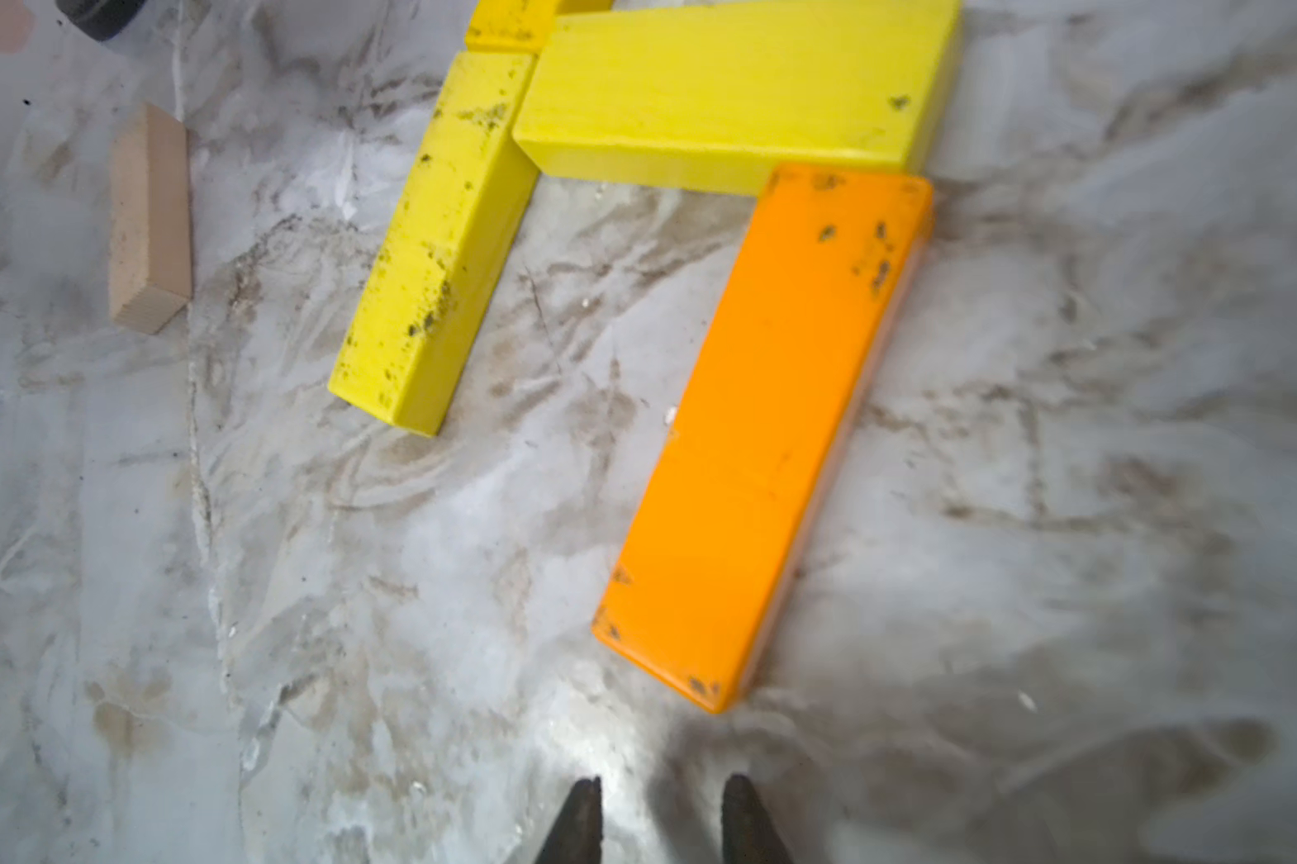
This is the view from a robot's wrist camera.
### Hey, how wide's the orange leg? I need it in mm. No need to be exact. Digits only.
29

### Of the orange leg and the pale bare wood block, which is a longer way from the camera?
pale bare wood block

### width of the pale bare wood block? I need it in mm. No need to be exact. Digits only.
31

